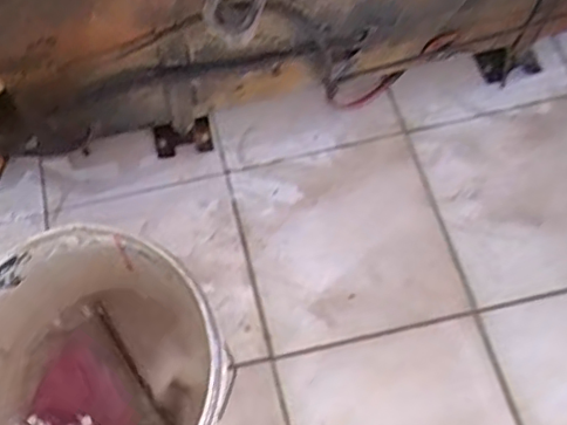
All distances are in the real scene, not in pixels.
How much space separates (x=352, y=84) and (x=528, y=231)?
0.337 meters

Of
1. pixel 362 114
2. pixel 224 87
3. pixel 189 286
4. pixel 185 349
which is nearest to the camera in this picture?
pixel 189 286

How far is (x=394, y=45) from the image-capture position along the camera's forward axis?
1034 mm

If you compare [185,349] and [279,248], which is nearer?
[185,349]

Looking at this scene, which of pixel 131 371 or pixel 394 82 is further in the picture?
pixel 394 82

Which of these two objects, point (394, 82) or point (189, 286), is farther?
point (394, 82)

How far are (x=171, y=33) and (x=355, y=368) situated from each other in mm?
530

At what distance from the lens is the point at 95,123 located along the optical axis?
3.229 ft

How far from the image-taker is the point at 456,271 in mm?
1083

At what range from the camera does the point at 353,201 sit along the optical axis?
112.2cm

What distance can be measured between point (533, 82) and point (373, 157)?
311 millimetres

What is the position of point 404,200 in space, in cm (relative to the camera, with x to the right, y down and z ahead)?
(18.7, -2.1, 112.9)

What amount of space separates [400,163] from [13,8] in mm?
640

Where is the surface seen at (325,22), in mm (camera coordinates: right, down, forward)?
(54, -249, 908)

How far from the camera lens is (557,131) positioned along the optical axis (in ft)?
3.928

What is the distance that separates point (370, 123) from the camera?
1.144m

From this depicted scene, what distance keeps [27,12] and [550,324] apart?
0.823 meters

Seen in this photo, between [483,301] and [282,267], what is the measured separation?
0.951 ft

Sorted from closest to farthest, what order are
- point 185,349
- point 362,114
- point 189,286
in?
1. point 189,286
2. point 185,349
3. point 362,114

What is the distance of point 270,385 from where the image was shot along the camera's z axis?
3.325 feet

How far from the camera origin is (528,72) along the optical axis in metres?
1.204

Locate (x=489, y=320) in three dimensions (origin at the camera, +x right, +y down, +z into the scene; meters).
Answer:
(0.286, 0.149, 1.052)

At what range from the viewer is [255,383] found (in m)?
1.009
